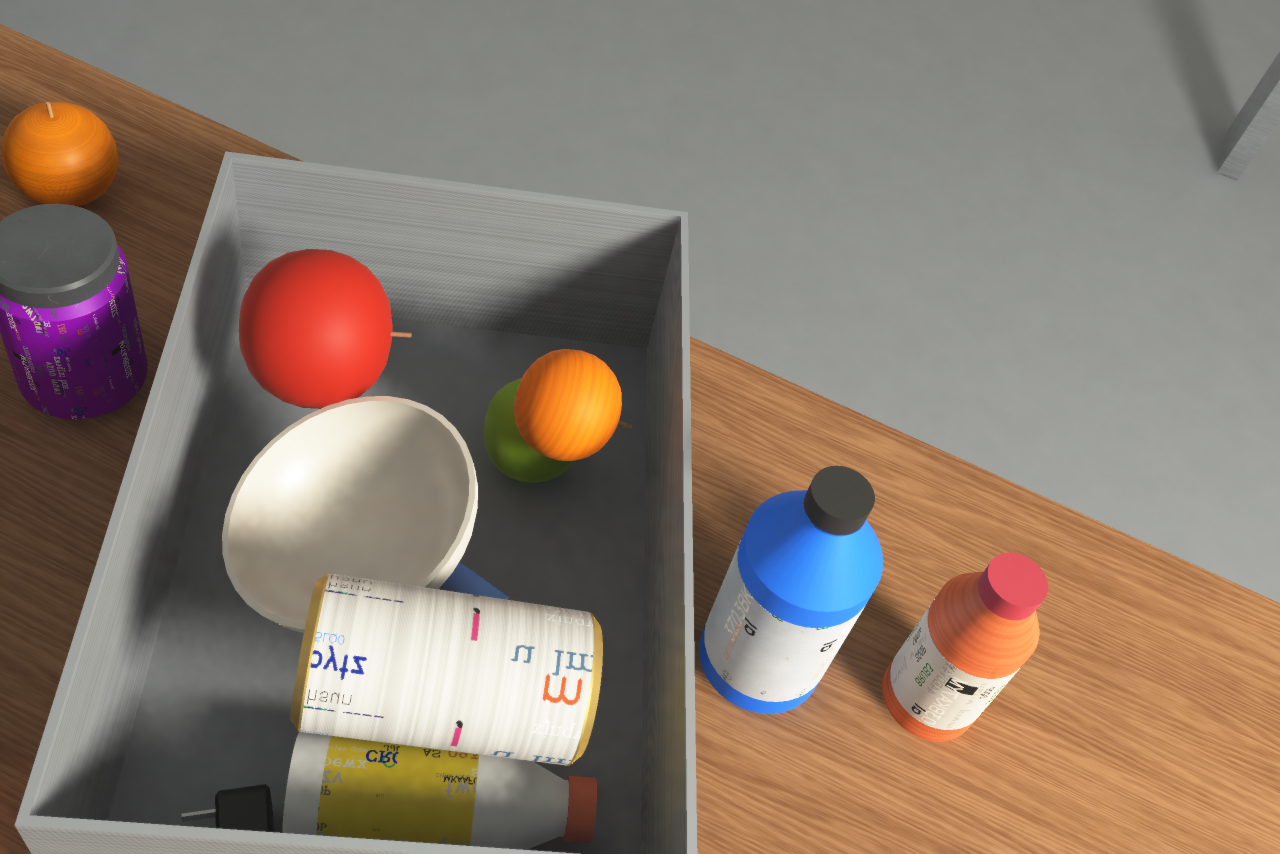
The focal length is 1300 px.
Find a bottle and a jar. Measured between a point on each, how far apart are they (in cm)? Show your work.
Bottle: pixel (792, 592), depth ≈ 60.8 cm
Jar: pixel (68, 312), depth ≈ 66.9 cm
Difference in the image plane ≈ 39.0 cm
Depth difference = 66.9 − 60.8 = 6.1 cm
Total distance = √(difference in the image plane² + depth difference²) = √(39.0² + 6.1²) = 39.5 cm
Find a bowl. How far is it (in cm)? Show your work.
Location: (350, 505)
Opposite edges: (222, 549), (474, 467)
Span in pixels = √((474 − 222)² + (549 − 467)²) = 265 px
Actual span ≈ 12.6 cm
Depth = focal length × actual span ÷ span in pixels = 1300 × 12.6 ÷ 265 = 61.8 cm
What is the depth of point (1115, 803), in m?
0.699
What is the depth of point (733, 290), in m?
2.099
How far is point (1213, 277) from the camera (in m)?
2.316
